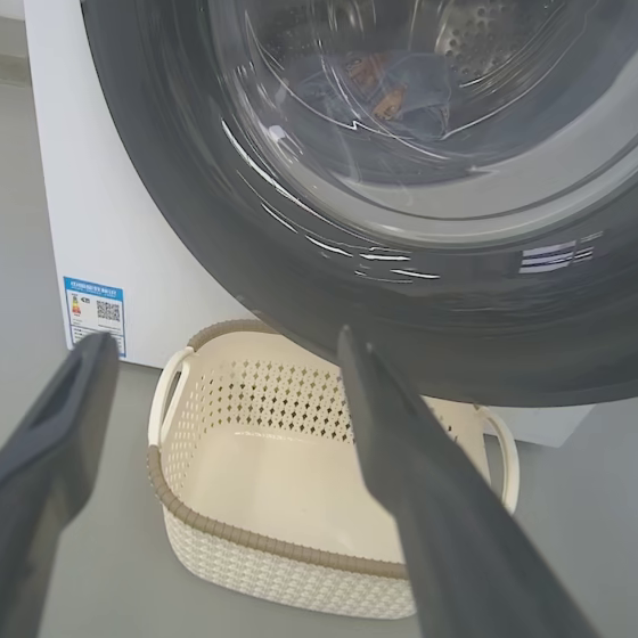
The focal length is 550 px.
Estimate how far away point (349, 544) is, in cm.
50.5
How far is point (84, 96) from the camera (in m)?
0.443
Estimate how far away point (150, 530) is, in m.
0.497
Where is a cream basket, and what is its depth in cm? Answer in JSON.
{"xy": [230, 483], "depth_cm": 54.5}
